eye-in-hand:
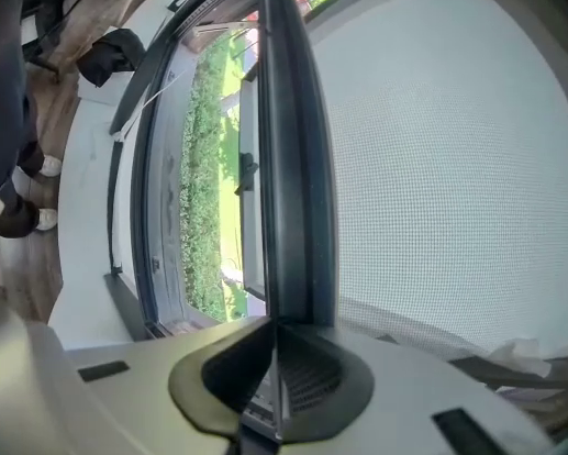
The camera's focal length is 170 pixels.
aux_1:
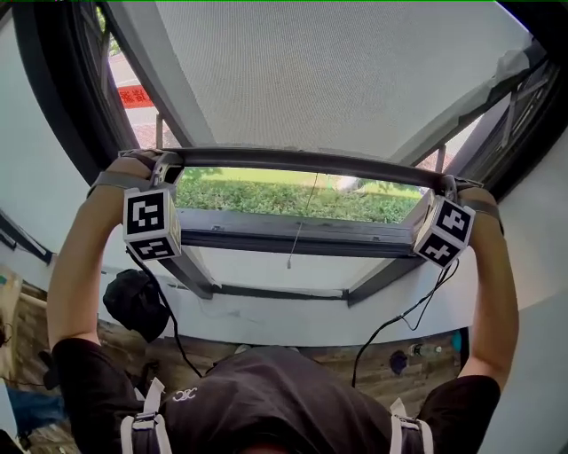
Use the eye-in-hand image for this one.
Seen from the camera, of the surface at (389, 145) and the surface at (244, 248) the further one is the surface at (244, 248).
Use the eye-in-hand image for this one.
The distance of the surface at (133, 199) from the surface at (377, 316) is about 526 millimetres.
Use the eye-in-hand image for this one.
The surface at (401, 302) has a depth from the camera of 233 millimetres.
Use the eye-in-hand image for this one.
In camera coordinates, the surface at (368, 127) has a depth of 264 millimetres.
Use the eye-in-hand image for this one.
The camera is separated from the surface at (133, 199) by 265 millimetres.
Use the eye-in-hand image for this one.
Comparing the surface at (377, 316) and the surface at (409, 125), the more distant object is the surface at (377, 316).
